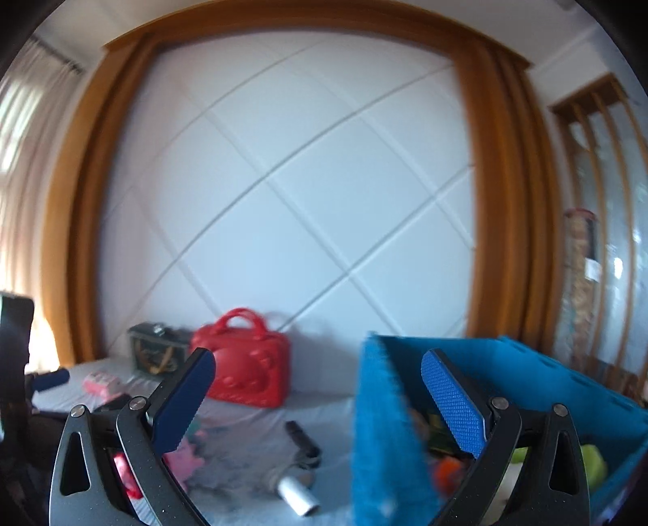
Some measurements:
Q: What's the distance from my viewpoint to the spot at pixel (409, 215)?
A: 79.9 centimeters
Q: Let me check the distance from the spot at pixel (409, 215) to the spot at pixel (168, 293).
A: 90.3 centimeters
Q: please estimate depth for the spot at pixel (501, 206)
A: 68.5 centimeters
